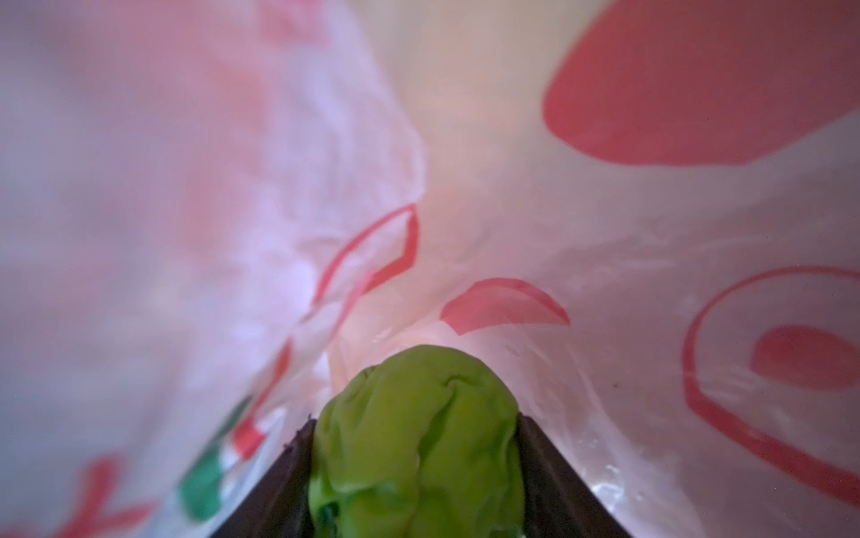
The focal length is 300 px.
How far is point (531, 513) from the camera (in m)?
0.079
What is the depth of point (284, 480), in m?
0.070
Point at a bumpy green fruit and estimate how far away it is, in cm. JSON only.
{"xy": [416, 453], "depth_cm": 6.9}
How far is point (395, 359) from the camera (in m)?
0.085
